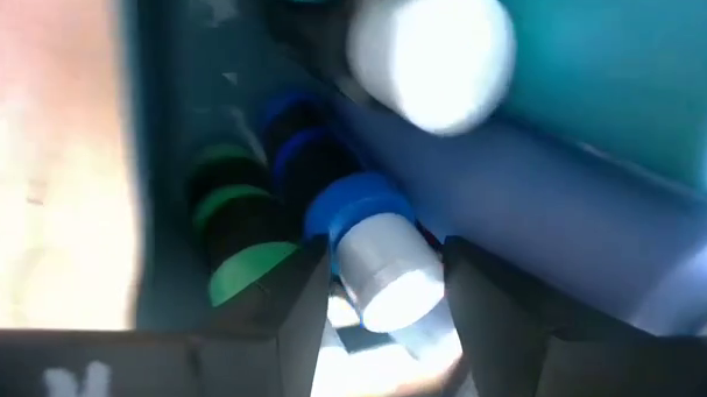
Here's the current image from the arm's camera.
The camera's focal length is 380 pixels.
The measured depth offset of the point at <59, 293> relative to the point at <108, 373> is 5 inches.
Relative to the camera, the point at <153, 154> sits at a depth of 6 inches.
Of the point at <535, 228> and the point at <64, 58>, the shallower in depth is the point at <535, 228>.
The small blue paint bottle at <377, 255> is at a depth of 4 inches.
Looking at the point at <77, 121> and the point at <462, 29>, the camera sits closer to the point at <462, 29>.
